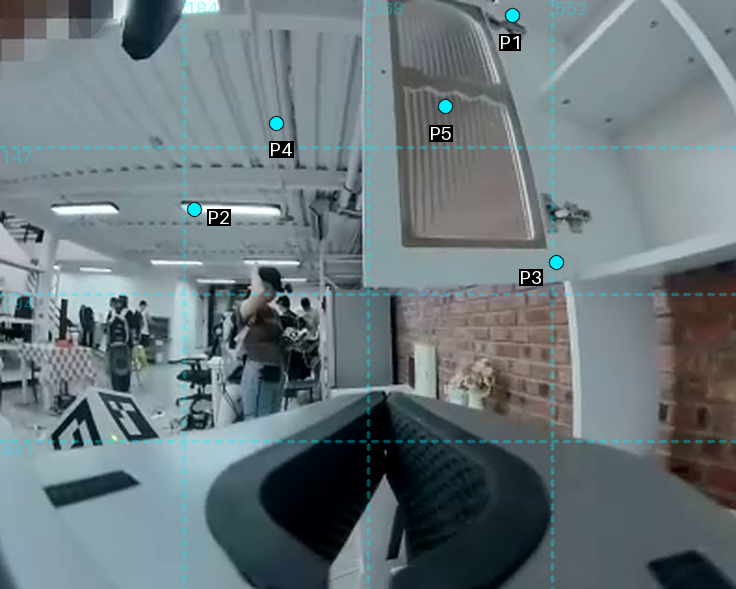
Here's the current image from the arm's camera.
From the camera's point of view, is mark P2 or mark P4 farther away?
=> mark P2
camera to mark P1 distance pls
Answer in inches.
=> 15.7
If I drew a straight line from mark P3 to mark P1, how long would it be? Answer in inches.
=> 22.9
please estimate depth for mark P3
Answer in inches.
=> 13.6
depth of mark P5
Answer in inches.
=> 13.9
